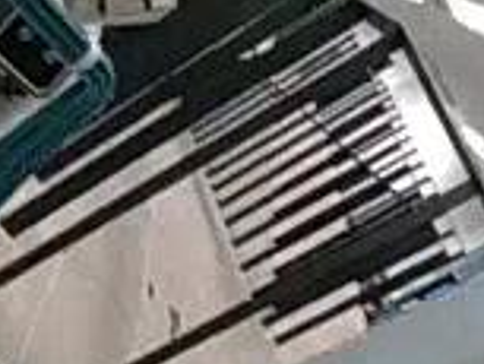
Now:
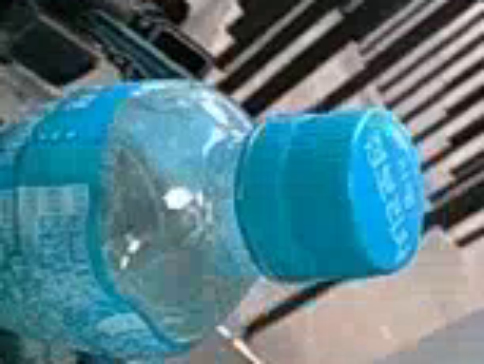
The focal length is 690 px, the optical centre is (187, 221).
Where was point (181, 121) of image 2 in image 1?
moved
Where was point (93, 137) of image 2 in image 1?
moved
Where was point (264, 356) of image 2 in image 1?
out of view
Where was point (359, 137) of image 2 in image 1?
moved
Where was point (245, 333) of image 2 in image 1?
out of view
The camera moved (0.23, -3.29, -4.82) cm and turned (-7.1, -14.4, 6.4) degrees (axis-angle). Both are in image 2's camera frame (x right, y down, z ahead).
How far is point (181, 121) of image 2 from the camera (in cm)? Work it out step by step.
Same point in image 1: it moved, so can't triangulate
Depth ~ 12.1 cm
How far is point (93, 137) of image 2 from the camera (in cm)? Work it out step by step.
Same point in image 1: it moved, so can't triangulate
Depth ~ 11.8 cm
